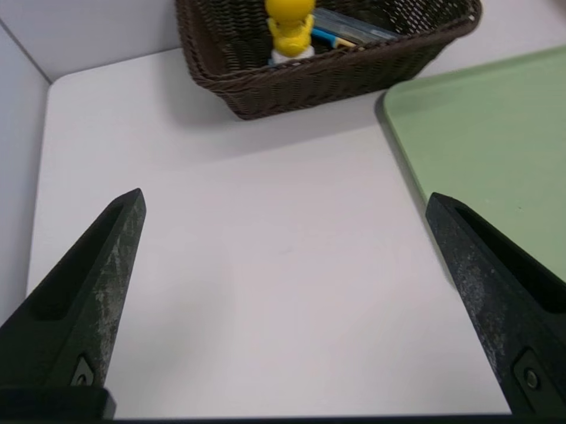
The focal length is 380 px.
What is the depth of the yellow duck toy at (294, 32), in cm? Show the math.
Real span ≈ 4.7 cm
Edge pixels: (270, 32), (311, 32)
Apparent span = 311 − 270 = 41 px
Depth = focal length × real span / apparent span = 380 × 4.7 / 41 = 43.6 cm
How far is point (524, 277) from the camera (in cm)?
8.7
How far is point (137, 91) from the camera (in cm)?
51.8
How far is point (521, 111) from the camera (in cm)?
41.9
